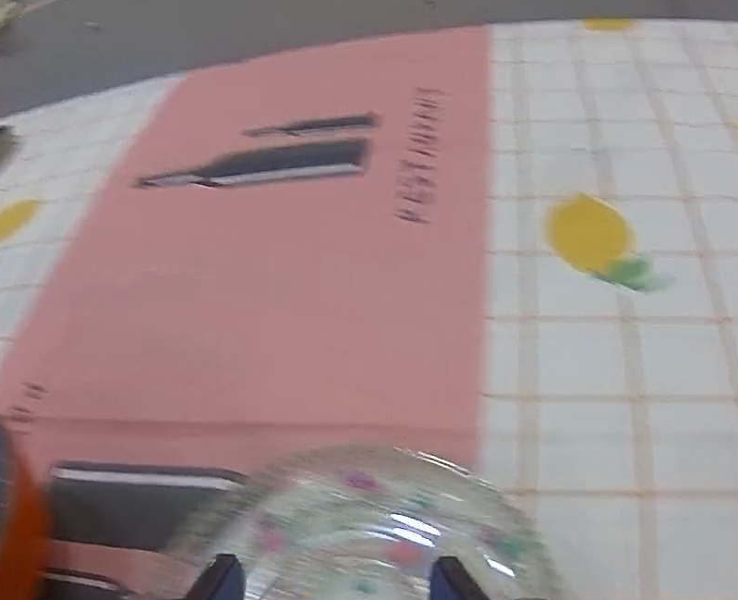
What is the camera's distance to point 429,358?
339mm

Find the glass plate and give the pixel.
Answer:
(359, 570)

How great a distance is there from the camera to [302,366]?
35.1 centimetres

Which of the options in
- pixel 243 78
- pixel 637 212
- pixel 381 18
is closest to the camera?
pixel 637 212

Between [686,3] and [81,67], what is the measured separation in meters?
1.533

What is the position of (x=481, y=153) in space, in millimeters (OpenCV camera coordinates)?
(76, -100, 459)

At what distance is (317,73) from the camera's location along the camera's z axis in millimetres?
598

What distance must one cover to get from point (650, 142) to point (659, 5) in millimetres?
1235

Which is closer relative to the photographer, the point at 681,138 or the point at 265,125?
the point at 681,138

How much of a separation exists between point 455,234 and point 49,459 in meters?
0.261

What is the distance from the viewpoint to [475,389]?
32.1 centimetres

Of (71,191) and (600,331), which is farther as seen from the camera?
(71,191)

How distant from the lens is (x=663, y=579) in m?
0.238

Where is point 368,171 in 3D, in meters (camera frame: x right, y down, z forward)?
(0.000, -0.087, 0.466)

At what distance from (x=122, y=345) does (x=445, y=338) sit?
0.189 metres

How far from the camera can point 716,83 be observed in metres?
0.486

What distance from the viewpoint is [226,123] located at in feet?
1.845

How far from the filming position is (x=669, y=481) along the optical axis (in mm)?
268
